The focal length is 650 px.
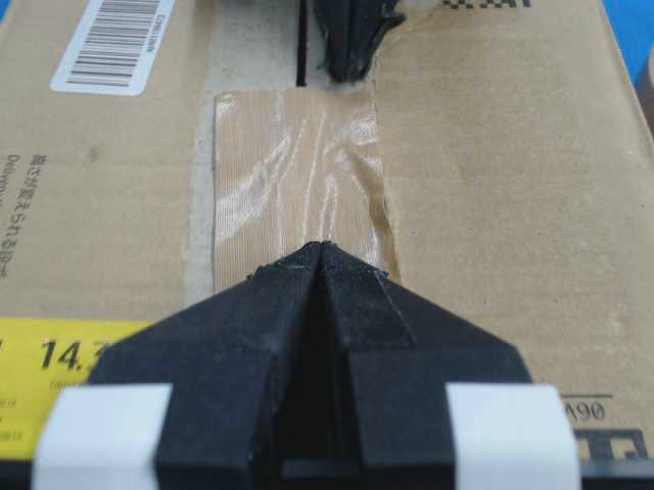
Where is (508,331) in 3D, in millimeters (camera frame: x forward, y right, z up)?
(137, 41, -19)

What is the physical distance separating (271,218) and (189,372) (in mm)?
83

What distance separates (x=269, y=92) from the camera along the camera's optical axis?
0.170 meters

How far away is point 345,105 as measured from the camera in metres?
0.169

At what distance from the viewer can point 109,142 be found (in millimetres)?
163

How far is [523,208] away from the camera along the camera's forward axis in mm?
155

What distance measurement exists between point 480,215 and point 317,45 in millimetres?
68

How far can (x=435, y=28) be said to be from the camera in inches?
7.27

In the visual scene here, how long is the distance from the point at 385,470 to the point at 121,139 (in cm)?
12.6

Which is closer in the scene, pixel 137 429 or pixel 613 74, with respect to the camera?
pixel 137 429

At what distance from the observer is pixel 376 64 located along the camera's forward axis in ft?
0.583

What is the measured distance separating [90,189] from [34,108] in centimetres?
3.3

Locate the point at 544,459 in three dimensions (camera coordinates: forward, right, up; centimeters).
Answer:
(6.1, 2.2, -2.1)

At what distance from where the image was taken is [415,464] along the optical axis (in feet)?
0.197

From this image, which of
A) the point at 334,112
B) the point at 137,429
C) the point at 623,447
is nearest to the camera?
the point at 137,429

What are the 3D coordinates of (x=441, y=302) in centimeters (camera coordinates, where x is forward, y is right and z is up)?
(14.1, 2.7, -1.3)

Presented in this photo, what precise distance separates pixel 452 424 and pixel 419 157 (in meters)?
0.105

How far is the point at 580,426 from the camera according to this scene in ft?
0.415

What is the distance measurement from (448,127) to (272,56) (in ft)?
0.170

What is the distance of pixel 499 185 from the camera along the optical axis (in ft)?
0.517

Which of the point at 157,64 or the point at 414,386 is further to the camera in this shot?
the point at 157,64

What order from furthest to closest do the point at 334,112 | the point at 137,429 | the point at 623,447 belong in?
the point at 334,112
the point at 623,447
the point at 137,429

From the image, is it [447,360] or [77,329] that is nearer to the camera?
[447,360]
